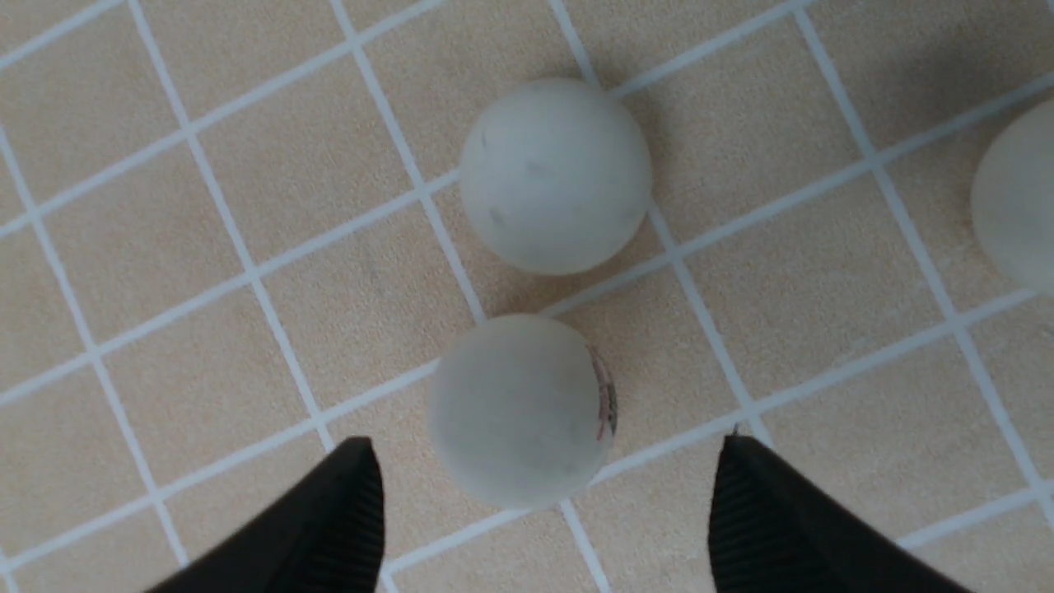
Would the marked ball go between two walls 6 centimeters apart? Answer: Yes
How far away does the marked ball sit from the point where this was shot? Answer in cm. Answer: 13.7
